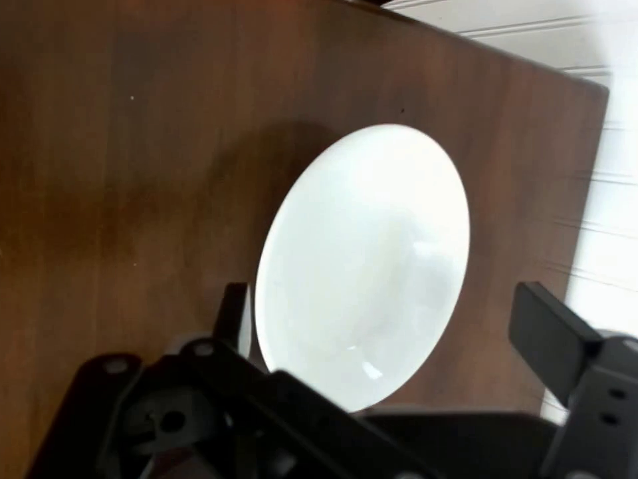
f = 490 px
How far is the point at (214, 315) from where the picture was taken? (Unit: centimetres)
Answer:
around 21.9 centimetres
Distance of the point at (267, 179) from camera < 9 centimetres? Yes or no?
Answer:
no
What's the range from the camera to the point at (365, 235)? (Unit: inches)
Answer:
around 9.8 inches
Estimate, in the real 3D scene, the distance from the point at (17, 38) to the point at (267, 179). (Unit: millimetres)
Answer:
around 108 millimetres
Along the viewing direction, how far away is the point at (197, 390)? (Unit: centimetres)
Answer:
around 10.6 centimetres
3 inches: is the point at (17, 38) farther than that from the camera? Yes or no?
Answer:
yes
